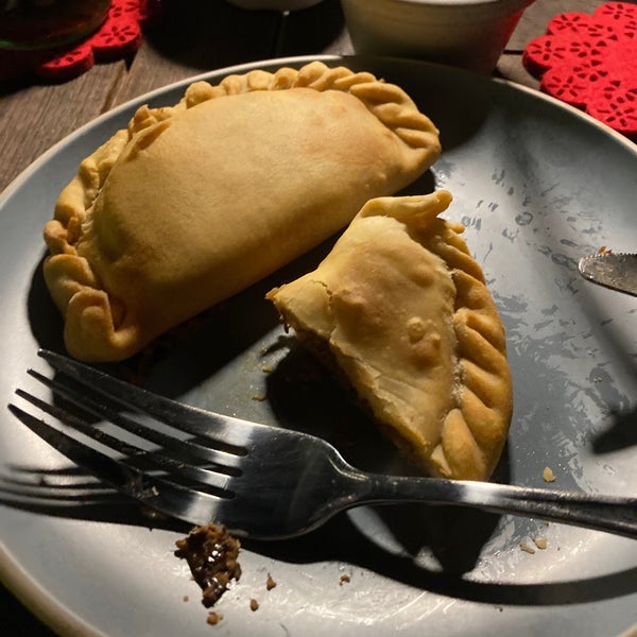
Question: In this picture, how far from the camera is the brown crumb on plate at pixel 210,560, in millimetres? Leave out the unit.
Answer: 244

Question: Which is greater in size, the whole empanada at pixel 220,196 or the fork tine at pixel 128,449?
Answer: whole empanada

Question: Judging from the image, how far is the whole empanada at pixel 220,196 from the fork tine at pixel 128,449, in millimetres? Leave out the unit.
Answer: 77

